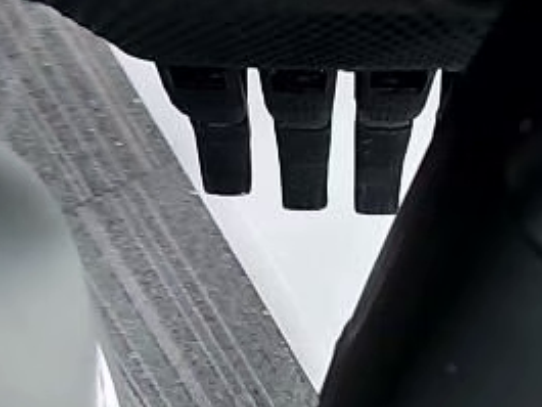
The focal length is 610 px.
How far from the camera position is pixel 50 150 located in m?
0.60

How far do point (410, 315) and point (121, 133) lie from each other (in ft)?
1.98

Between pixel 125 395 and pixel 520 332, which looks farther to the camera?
pixel 125 395

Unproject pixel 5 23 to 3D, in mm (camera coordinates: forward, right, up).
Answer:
(616, -245, 167)

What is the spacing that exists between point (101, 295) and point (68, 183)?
111mm

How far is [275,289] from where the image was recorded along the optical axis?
0.58 m

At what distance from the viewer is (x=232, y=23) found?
2.93 inches

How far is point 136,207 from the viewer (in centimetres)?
61.6

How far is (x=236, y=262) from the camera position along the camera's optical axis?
631mm

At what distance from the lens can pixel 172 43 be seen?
0.268ft

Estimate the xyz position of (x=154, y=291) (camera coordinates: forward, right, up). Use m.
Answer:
(0.602, -0.111, -0.085)

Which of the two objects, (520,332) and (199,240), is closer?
(520,332)

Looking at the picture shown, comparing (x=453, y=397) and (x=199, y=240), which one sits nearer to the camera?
(x=453, y=397)

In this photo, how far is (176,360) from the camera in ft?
1.95

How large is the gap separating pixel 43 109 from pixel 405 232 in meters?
0.61

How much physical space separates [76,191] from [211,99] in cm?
50.7

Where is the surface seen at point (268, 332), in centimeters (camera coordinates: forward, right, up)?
(62.4, -0.1, -13.2)

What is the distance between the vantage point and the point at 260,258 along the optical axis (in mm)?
572

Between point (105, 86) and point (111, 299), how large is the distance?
0.688ft

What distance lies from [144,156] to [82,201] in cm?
7.4

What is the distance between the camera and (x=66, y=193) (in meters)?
0.60
